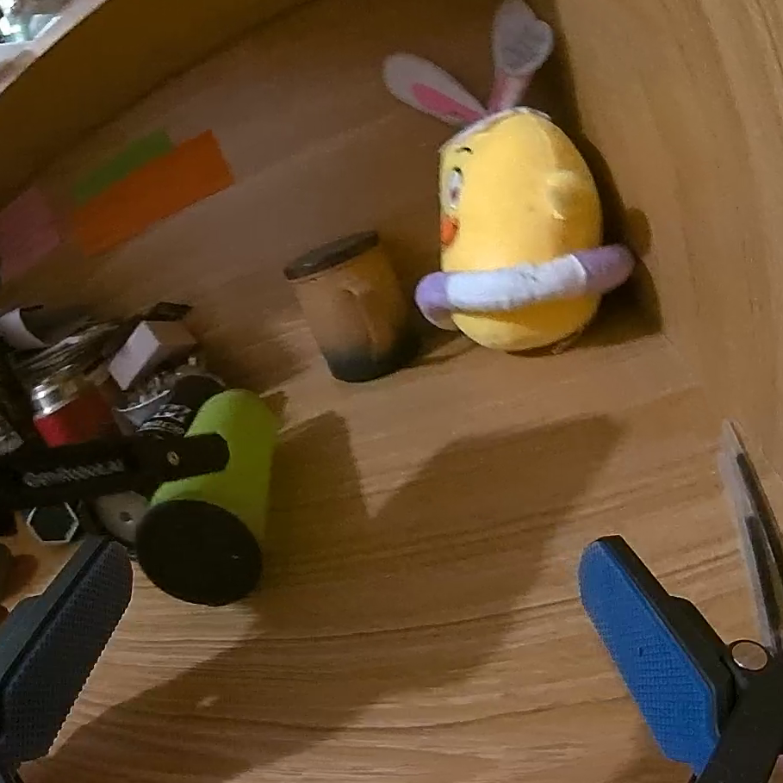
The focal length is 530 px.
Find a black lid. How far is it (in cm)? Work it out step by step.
Pixel: (351, 246)
Edges: (284, 274), (377, 234)
Size in pixels = sqrt((377 - 284)^2 + (274 - 234)^2) = 101 px
Physical size ≈ 8.7 cm
Depth = focal length * physical size / size in pixels = 530 * 8.7 / 101 = 45.7 cm
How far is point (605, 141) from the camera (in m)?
0.310
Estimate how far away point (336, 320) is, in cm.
44.1
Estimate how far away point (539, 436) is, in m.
0.288
